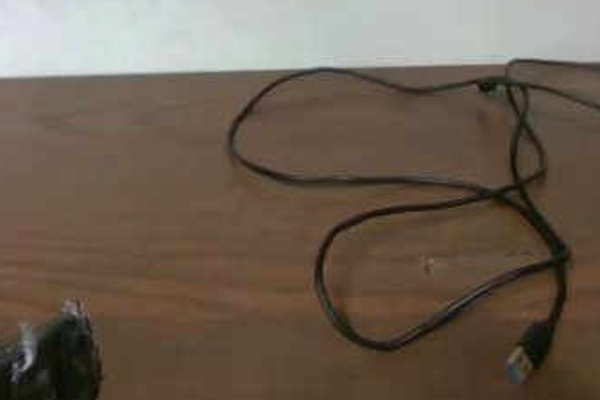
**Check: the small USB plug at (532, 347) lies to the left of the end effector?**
no

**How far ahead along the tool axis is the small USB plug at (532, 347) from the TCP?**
15.5 centimetres

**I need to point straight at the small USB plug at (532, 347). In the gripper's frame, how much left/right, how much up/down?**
8.1 centimetres right, then 13.6 centimetres down

